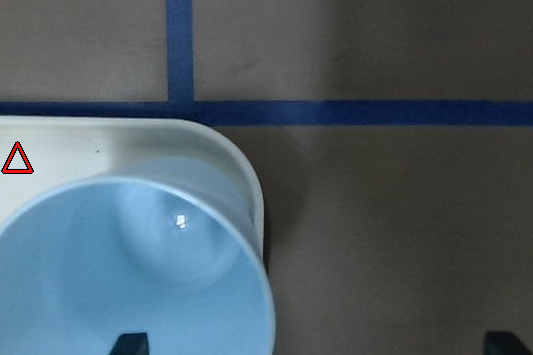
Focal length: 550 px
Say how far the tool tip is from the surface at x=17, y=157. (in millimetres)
136
